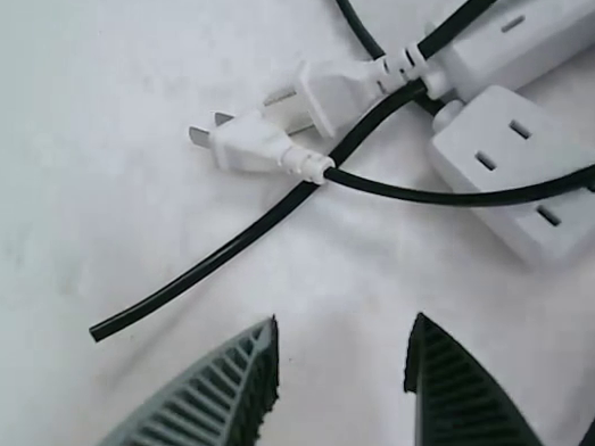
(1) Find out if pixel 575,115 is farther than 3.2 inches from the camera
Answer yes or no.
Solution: yes
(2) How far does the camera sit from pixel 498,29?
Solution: about 5.3 inches
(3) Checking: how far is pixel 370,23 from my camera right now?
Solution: about 6.3 inches
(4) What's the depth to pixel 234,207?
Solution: about 6.4 inches
